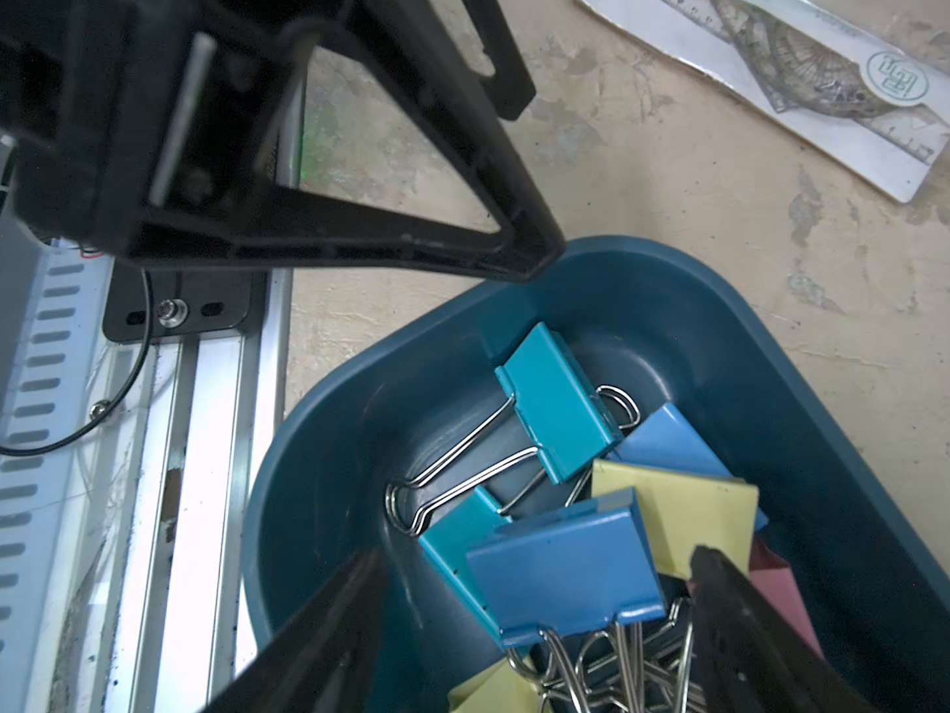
Fingertip proximity: the blue clip at pixel [563, 577] or the box at pixel [665, 292]? The blue clip.
